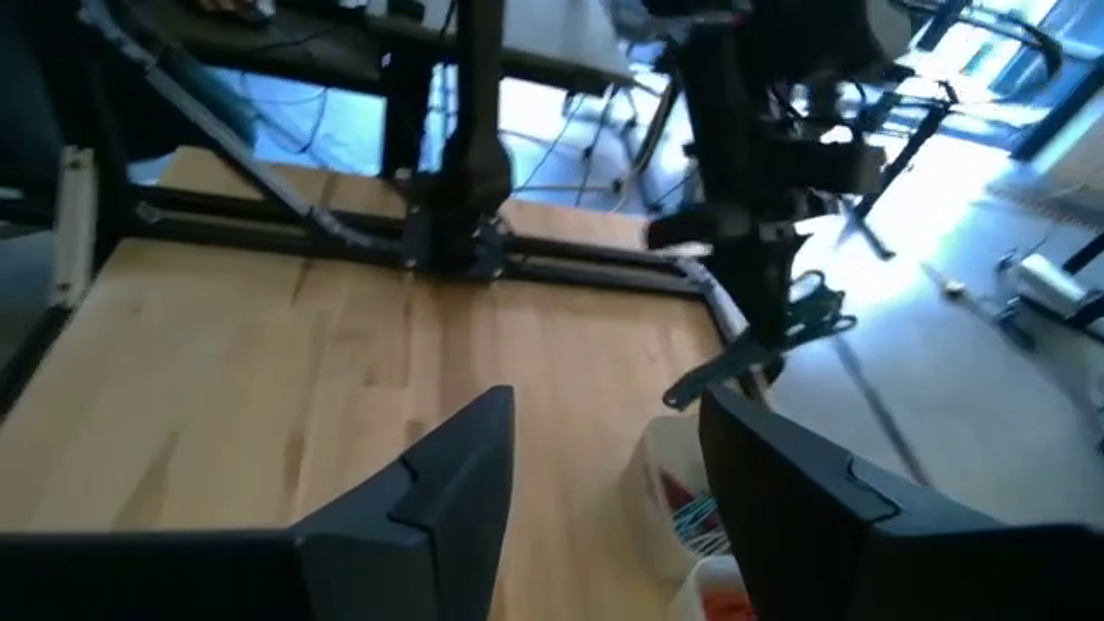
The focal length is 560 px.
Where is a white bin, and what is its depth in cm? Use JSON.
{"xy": [668, 432], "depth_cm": 55.5}
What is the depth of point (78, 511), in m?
0.42
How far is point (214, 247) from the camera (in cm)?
63.9
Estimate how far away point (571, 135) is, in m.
2.90
